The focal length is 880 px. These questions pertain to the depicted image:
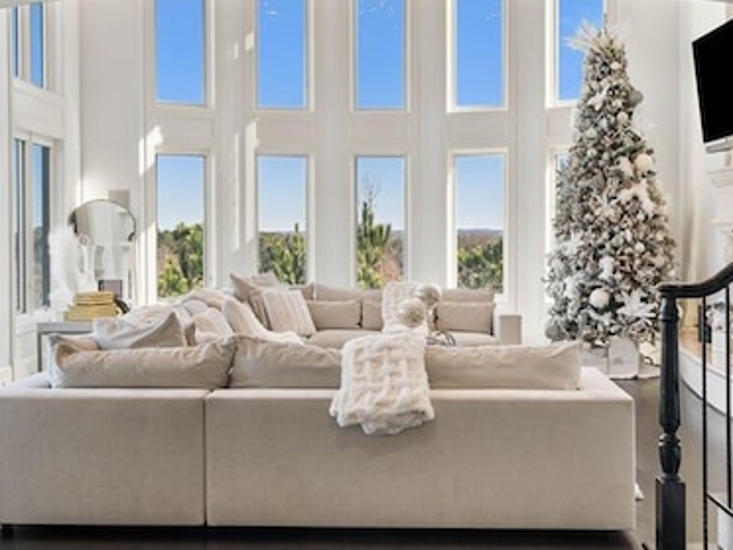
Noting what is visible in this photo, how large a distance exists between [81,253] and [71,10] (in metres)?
2.95

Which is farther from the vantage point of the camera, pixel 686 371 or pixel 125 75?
pixel 125 75

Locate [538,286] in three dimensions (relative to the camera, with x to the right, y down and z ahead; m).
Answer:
(2.11, 0.14, 10.79)

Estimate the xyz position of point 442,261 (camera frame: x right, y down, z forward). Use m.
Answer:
(0.95, -0.18, 11.01)

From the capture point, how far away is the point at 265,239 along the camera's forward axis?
11131 millimetres

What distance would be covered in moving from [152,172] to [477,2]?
4529 mm

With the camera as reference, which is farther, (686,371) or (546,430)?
(686,371)

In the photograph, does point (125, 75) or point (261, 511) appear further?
point (125, 75)

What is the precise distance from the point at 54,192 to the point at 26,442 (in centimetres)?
576

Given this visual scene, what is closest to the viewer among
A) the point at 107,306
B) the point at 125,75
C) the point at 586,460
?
the point at 586,460

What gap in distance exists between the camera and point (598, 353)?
886 centimetres

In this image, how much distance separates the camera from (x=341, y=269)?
11.1 m

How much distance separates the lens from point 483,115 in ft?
35.6

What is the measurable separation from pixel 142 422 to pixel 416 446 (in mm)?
1326

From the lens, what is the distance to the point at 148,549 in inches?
164

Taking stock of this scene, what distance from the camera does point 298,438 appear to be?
14.0 feet

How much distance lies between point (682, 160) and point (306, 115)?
15.0 ft

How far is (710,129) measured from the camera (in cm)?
604

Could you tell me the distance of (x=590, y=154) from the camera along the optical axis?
885cm

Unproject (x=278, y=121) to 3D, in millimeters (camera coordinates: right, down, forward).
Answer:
(-1104, -1941, 11074)

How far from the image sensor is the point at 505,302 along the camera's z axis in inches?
430

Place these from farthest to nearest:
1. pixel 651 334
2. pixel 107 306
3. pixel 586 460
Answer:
pixel 651 334 → pixel 107 306 → pixel 586 460

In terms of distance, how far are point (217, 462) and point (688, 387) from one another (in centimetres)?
523
